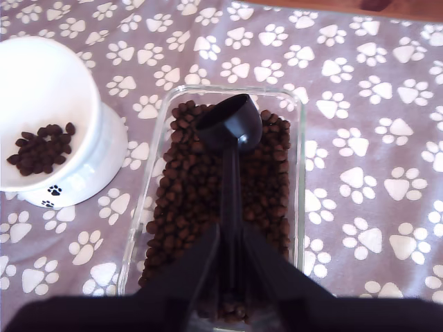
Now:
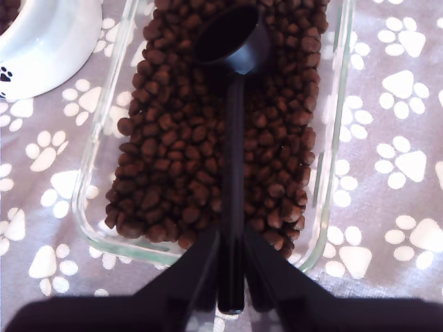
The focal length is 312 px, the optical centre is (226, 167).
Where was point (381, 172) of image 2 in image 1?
[348, 247]
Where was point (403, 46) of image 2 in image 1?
[352, 149]
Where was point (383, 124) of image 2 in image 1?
[345, 208]
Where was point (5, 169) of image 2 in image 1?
[52, 265]
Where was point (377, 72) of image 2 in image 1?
[335, 169]
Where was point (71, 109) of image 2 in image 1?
[105, 212]
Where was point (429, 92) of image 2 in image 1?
[376, 181]
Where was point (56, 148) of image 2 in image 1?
[93, 244]
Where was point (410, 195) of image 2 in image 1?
[373, 264]
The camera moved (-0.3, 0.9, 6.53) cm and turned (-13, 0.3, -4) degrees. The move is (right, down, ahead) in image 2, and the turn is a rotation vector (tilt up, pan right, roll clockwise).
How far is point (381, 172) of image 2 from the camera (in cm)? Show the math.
Match in image 1: (348, 247)
Lens distortion: small
With the camera's turn undone = (348, 247) rotated by (13, -0.3, 4) degrees = (339, 182)
Disparity in x = 339 - 381 = -42 px
Pixels from centre = 339 - 226 = 113 px
Depth = (focal length * move right - pixels from centre * move ahead) / disparity = (312 * (-0.3) - 113 * 6.53) / (-42) = (-93.6 - 737.89) / (-42) = -831.49 / (-42) = 19.8 cm
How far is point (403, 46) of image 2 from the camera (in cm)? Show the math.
Match in image 1: (352, 149)
Lens distortion: small
With the camera's turn undone = (352, 149) rotated by (13, -0.3, 4) degrees = (358, 85)
Disparity in x = 358 - 403 = -45 px
Pixels from centre = 358 - 226 = 132 px
Depth = (focal length * move right - pixels from centre * move ahead) / disparity = (312 * (-0.3) - 132 * 6.53) / (-45) = (-93.6 - 861.96) / (-45) = -955.56 / (-45) = 21.2 cm
